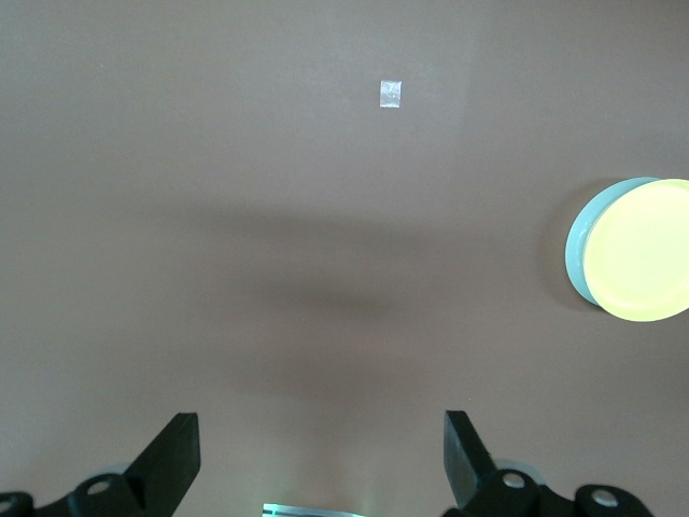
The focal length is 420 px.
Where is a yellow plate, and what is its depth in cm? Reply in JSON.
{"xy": [637, 245], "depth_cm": 50.1}
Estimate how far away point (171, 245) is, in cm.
54.5
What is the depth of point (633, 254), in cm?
50.5
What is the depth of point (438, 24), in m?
0.471
